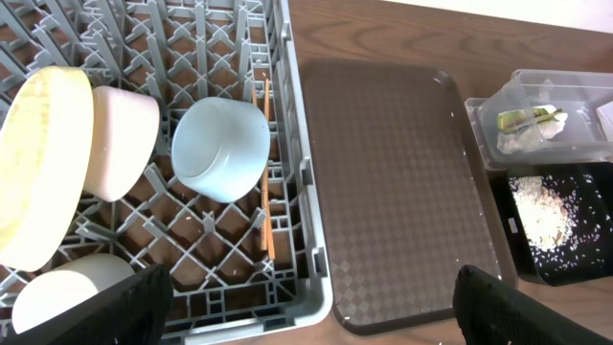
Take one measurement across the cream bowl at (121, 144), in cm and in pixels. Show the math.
Physical size: about 10.7 cm
Edges: (117, 199), (128, 91)
Size in the image = sqrt((128 - 117)^2 + (199 - 91)^2) = 109 px
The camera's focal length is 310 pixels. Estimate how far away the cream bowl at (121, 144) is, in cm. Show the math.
Distance = focal length * physical size / size in the image = 310 * 10.7 / 109 = 30.4 cm
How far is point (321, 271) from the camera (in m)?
0.32
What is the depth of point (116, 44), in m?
0.42
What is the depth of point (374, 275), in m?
0.42
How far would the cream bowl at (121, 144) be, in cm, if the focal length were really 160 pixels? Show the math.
Distance = focal length * physical size / size in the image = 160 * 10.7 / 109 = 15.7 cm
